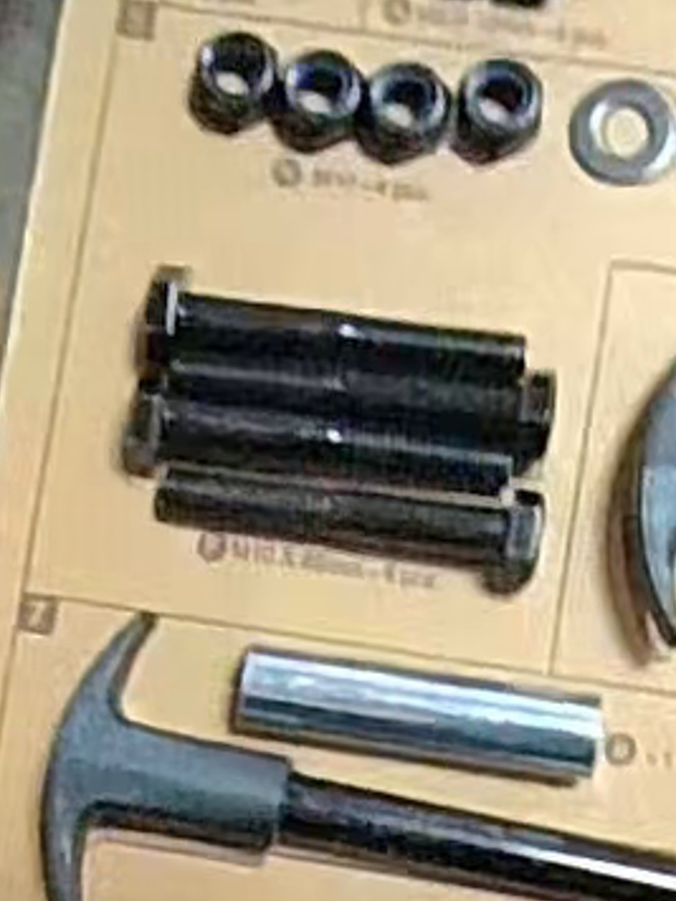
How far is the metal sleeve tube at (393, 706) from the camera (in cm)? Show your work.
Opposite edges: (233, 684), (604, 743)
Physical size ≈ 6.9 cm
Size in pixels = sqrt((604 - 233)^2 + (743 - 684)^2) = 376 px
Focal length ≈ 1540 px
Depth = focal length * physical size / size in pixels = 1540 * 6.9 / 376 = 28.3 cm
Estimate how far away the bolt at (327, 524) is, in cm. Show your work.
Opposite edges: (154, 512), (541, 534)
Physical size ≈ 7.2 cm
Size in pixels = sqrt((541 - 154)^2 + (534 - 512)^2) = 388 px
Depth = focal length * physical size / size in pixels = 1540 * 7.2 / 388 = 28.6 cm
